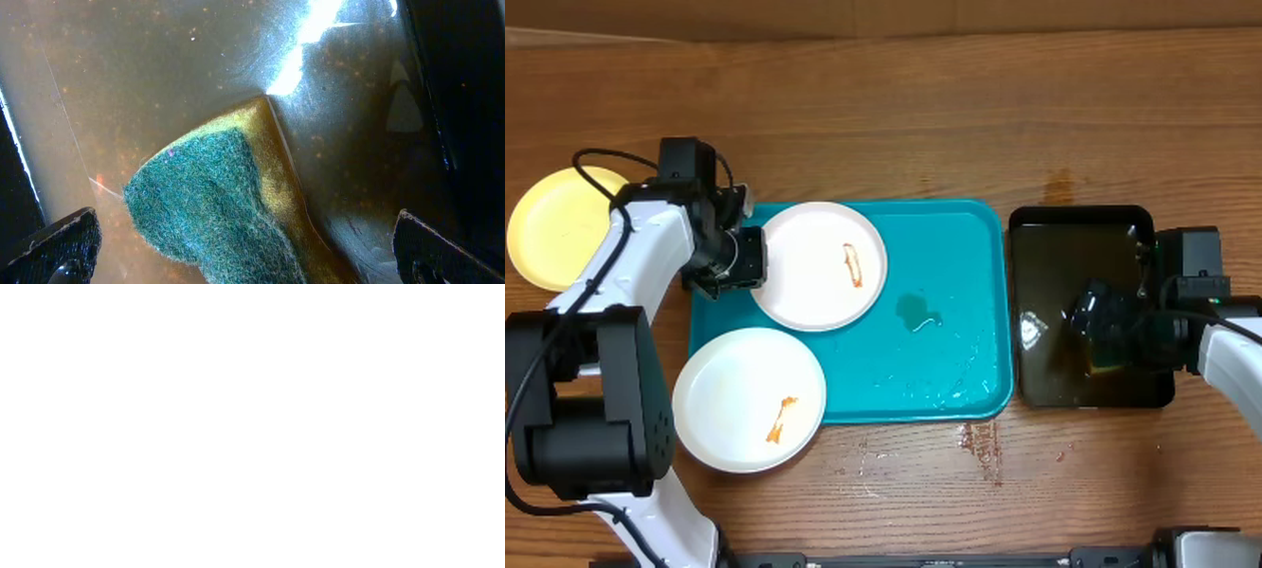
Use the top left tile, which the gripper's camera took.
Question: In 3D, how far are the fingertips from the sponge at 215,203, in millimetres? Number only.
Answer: 15

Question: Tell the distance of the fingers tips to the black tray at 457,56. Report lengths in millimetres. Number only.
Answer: 73

